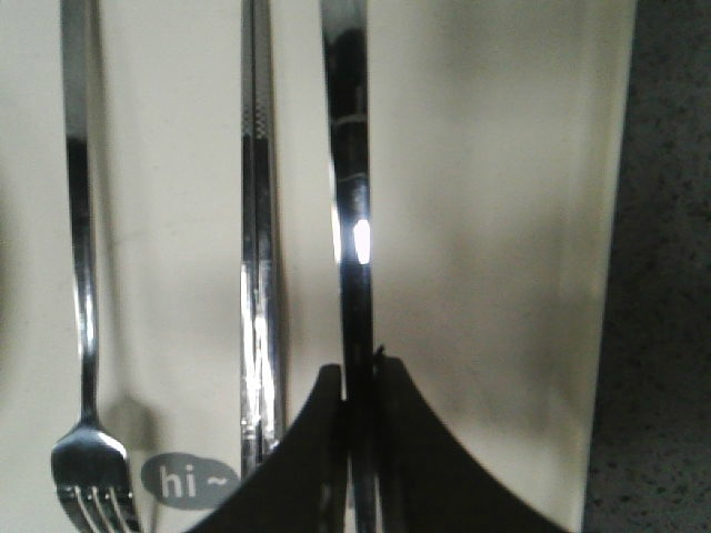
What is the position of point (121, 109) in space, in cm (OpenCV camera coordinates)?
(-6.9, -4.3, 16.4)

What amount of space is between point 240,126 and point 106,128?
41 millimetres

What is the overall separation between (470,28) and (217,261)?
98mm

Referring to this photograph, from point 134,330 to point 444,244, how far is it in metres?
0.098

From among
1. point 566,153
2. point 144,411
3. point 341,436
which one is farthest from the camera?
point 144,411

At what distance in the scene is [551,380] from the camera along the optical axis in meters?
0.155

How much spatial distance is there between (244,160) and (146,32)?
4.7 cm

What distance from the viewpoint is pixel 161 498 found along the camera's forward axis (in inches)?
6.84

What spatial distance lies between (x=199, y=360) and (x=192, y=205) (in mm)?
47

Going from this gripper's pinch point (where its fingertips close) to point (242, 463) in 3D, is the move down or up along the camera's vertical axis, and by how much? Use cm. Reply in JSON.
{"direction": "down", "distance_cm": 3.2}

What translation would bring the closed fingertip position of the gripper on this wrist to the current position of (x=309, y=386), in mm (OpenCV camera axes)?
(-16, 8, 49)

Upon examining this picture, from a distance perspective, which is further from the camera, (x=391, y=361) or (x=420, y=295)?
(x=420, y=295)

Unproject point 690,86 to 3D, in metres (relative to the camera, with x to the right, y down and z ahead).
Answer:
(0.090, -0.045, 0.147)

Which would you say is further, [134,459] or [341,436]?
[134,459]

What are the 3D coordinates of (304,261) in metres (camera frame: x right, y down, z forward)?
(-0.014, 0.002, 0.162)

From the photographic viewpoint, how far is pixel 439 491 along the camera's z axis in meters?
0.069

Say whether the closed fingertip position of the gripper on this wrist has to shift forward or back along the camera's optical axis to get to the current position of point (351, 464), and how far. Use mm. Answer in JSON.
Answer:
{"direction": "back", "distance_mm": 40}

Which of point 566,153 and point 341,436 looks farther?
point 566,153

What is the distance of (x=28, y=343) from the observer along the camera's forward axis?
17.5 cm

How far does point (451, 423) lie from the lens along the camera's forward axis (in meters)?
0.160

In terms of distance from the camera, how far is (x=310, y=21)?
15.6cm

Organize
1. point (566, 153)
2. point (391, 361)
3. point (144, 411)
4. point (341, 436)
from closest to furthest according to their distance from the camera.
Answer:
point (341, 436), point (391, 361), point (566, 153), point (144, 411)

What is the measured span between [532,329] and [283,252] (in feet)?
0.246

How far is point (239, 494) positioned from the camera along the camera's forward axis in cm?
7.0

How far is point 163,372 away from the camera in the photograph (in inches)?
6.70

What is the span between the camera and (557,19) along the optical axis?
14.7cm

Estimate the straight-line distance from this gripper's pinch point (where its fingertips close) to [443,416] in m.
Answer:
0.052
